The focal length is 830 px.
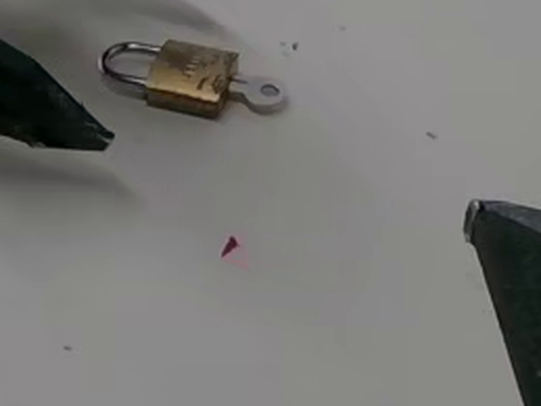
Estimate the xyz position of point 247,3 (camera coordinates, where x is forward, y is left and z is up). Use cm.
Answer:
(25.5, 0.7, 6.2)

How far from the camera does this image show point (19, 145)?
21.3 centimetres

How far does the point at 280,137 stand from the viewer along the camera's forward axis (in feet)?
0.73

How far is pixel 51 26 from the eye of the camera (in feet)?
0.80

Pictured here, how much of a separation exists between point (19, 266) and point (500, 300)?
0.395ft

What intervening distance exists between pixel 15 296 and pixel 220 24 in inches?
4.29

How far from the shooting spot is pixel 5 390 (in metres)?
0.17

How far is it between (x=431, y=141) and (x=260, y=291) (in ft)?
0.22

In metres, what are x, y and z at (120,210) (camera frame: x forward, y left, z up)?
(0.203, 0.037, -0.002)

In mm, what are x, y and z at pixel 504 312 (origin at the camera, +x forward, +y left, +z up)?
(103, -26, -13)

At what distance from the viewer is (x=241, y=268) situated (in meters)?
0.20

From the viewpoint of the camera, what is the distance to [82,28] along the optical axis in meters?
0.24

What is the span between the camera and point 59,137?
18.9 centimetres

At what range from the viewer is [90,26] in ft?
0.81

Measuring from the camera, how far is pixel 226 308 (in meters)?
0.19
